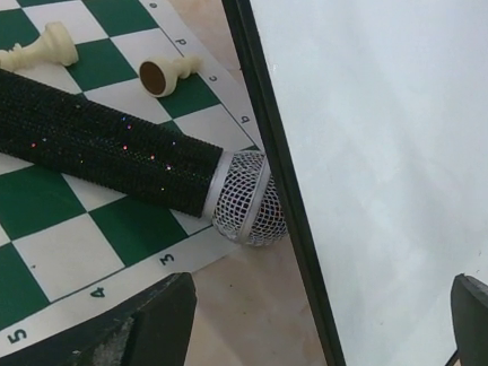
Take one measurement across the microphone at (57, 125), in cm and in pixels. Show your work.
Actual size ≈ 3.7 cm
Opposite edges: (44, 166), (68, 93)
Size in the image = √((68 - 44)² + (166 - 93)²) = 77 px
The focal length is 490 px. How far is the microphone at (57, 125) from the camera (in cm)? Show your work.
Distance = focal length × actual size / size in the image = 490 × 3.7 / 77 = 23.5 cm
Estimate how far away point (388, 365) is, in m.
0.21
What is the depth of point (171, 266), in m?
0.25
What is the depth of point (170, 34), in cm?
33.5
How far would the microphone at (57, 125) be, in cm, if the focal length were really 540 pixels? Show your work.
Distance = focal length × actual size / size in the image = 540 × 3.7 / 77 = 25.9 cm
